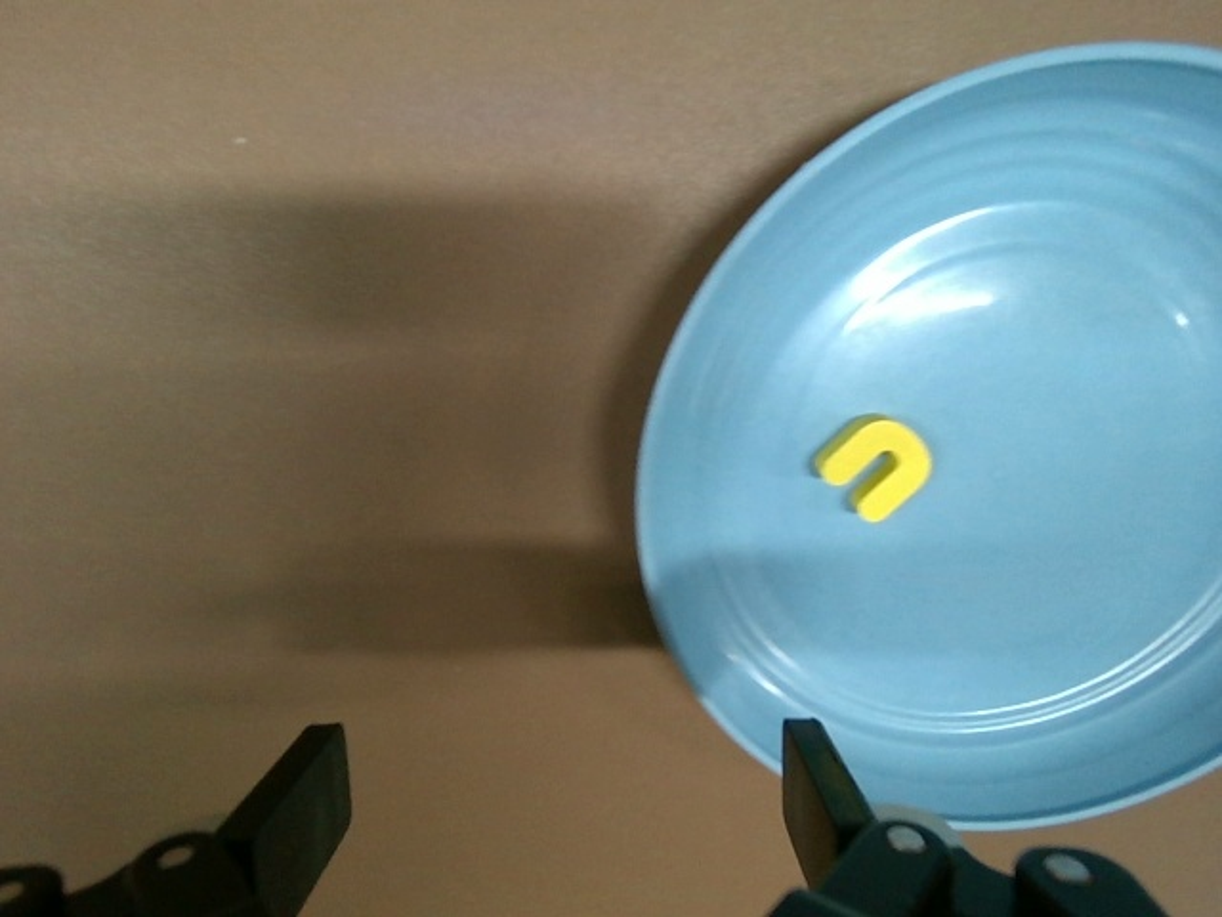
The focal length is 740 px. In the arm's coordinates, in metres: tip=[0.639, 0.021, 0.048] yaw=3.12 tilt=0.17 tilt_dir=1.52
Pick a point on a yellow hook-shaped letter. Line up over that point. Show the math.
Yellow hook-shaped letter: at (871, 438)
Where the gripper would land: (576, 621)
Error right in the image ≈ 0.076 m
Error up in the image ≈ 0.057 m
Image right, in the arm's axes = (cos(yaw), sin(yaw)) = (cos(3.12), sin(3.12)) = (-1.000, 0.022)
Image up, in the arm's axes = (-sin(yaw), cos(yaw)) = (-0.022, -1.000)
Move = error right × image right + error up × image up = 0.076 × (-1.000, 0.022) + 0.057 × (-0.022, -1.000) = (-0.077, -0.055) m
Goal = tip + move = (0.639, 0.021) + (-0.077, -0.055) = (0.562, -0.034) m
Length of the move = √((-0.077)² + (-0.055)²) = 0.095 m
Lined up to begin with (within 0.02 m)? 0.095 ≥ 0.02, so no
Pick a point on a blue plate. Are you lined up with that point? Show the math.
Blue plate: at (986, 272)
Where the gripper would land: (576, 621)
Error right in the image ≈ 0.103 m
Error up in the image ≈ 0.096 m
Image right, in the arm's axes = (cos(yaw), sin(yaw)) = (cos(3.12), sin(3.12)) = (-1.000, 0.022)
Image up, in the arm's axes = (-sin(yaw), cos(yaw)) = (-0.022, -1.000)
Move = error right × image right + error up × image up = 0.103 × (-1.000, 0.022) + 0.096 × (-0.022, -1.000) = (-0.105, -0.094) m
Goal = tip + move = (0.639, 0.021) + (-0.105, -0.094) = (0.534, -0.073) m
Length of the move = √((-0.105)² + (-0.094)²) = 0.141 m
Lined up (within 0.02 m)? 0.141 ≥ 0.02, so no
